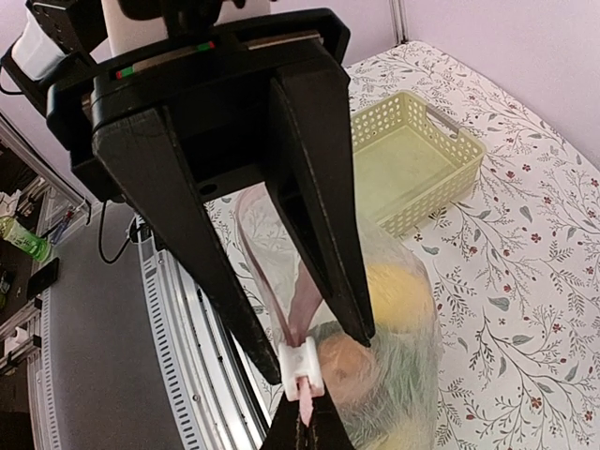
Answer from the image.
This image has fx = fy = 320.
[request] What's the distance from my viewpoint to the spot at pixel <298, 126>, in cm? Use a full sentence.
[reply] The camera is separated from the spot at pixel <298, 126> by 7.9 cm.
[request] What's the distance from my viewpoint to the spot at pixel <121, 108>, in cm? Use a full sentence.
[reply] The camera is separated from the spot at pixel <121, 108> by 6.8 cm.
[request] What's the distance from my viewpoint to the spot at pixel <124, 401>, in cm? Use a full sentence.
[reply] The camera is separated from the spot at pixel <124, 401> by 44.1 cm.
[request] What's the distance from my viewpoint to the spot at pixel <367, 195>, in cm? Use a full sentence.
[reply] The camera is separated from the spot at pixel <367, 195> by 52.7 cm.
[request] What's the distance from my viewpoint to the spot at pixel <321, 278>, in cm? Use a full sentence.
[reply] The camera is separated from the spot at pixel <321, 278> by 10.1 cm.
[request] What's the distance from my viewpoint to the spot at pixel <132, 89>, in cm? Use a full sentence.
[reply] The camera is separated from the spot at pixel <132, 89> by 7.0 cm.
